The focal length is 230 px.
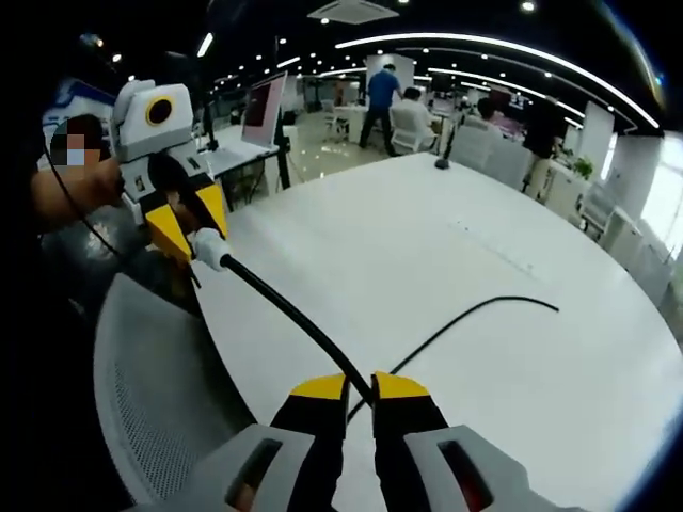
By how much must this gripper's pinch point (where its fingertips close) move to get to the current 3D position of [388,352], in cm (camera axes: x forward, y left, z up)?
(17.8, -5.0, -6.4)

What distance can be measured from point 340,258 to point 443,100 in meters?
3.678

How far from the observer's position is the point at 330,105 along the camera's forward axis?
3.857 m

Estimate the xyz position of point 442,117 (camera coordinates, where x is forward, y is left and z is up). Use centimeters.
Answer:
(278.0, -142.4, 230.2)

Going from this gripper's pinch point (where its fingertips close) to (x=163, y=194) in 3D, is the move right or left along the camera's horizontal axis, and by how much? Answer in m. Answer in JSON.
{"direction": "left", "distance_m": 0.143}

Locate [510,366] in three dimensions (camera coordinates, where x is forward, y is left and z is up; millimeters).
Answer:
(267, -254, -162)

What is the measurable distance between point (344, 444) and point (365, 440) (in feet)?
0.085

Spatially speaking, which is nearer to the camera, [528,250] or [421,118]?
[528,250]

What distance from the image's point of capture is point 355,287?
39.5cm

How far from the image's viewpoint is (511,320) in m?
0.330

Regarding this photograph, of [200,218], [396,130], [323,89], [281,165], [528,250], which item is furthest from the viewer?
[323,89]

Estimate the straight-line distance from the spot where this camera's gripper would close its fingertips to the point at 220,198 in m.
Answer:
0.156

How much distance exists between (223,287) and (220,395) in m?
0.208

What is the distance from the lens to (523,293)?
37.5 cm

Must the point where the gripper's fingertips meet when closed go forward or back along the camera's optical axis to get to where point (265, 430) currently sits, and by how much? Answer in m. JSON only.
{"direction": "back", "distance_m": 0.074}

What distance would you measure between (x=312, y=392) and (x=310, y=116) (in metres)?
6.009

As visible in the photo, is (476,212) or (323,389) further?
(476,212)

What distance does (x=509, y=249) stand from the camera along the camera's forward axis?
19.01 inches

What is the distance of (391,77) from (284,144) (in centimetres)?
311.0

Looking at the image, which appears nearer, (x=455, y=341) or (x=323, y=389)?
(x=323, y=389)

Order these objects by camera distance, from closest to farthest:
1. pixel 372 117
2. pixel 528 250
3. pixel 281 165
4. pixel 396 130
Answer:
pixel 528 250 < pixel 281 165 < pixel 396 130 < pixel 372 117

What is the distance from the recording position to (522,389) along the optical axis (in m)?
0.232

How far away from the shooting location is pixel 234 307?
0.353 meters

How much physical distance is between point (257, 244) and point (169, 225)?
381 mm

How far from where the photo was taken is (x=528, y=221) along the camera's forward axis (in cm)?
60.4

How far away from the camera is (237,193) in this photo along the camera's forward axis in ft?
7.039

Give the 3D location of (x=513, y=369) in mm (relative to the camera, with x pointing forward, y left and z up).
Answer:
(262, -258, -167)
